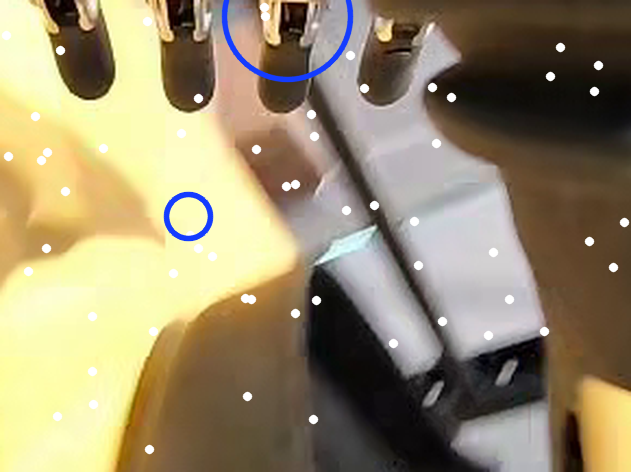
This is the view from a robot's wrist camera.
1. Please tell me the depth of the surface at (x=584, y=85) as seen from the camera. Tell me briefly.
Roughly 5.7 centimeters.
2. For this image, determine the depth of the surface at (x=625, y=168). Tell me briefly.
Somewhere near 5.4 centimeters.
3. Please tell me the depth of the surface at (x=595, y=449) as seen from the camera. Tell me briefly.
7.3 centimeters, roughly.
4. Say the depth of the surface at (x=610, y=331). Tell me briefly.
Roughly 6.5 centimeters from the viewpoint.
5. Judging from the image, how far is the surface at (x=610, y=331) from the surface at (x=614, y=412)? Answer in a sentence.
It's about 0.9 centimeters.
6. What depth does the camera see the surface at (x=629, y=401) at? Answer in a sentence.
Its depth is about 6.7 centimeters.
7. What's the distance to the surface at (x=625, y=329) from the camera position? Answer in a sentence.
The depth is 6.4 centimeters.
